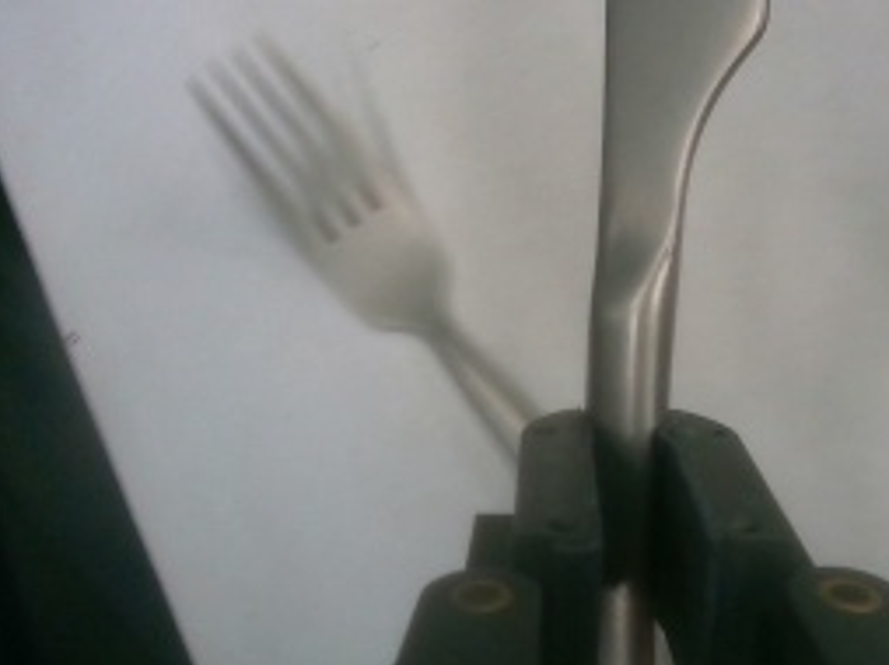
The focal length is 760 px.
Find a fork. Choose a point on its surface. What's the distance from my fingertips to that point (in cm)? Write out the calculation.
Where the fingertips would meet: at (615, 464), depth: about 11.2 cm
Fork: at (327, 173), depth: about 17.0 cm
Ahead = object depth - fingertip depth = 17.0 - 11.2 = 5.8 cm
Right of the fingertips: about -6.0 cm
Down from the fingertips: about -6.2 cm
Distance = sqrt(ahead^2 + right^2 + down^2) = sqrt(5.8^2 + (-6.0)^2 + (-6.2)^2) = 10.4 cm
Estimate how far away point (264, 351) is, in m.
0.165
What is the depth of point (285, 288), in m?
0.167
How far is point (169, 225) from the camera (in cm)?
17.1
